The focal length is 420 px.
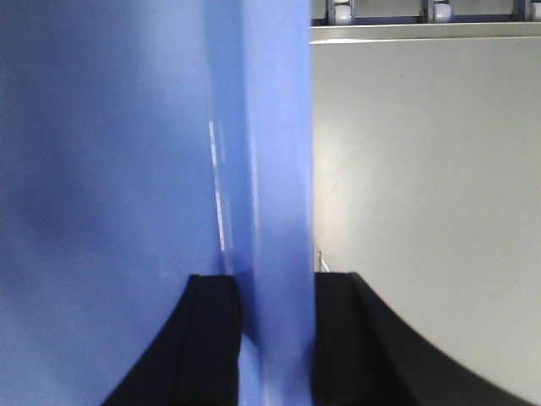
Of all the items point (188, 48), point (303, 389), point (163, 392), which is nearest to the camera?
point (163, 392)

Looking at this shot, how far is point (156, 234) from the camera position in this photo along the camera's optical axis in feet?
0.51

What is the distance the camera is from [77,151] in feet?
0.49

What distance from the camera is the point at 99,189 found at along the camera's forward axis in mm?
152

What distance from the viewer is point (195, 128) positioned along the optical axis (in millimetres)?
147

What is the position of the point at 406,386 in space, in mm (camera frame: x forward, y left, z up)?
(64, -21, -30)

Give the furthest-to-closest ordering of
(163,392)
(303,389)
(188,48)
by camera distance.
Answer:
(188,48) → (303,389) → (163,392)

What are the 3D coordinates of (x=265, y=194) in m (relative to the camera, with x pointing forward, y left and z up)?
(0.101, 0.001, -0.001)

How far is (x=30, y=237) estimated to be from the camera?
15.5cm

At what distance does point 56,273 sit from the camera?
0.16 metres

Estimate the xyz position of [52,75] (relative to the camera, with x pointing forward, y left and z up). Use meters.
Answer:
(0.144, 0.074, 0.039)

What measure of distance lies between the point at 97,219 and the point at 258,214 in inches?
3.13

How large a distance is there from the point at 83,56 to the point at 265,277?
0.10 meters

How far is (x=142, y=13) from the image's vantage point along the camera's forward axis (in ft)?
0.46

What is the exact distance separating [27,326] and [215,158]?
0.321 feet

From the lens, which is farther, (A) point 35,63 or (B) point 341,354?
(A) point 35,63

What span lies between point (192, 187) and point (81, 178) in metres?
0.04

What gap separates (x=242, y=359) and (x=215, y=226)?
0.190 ft

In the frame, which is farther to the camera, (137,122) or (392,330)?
(137,122)

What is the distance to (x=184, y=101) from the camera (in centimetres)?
14.5

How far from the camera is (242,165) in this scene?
0.13 metres

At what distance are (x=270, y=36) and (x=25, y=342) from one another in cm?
15.0

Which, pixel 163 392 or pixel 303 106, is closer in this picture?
pixel 163 392
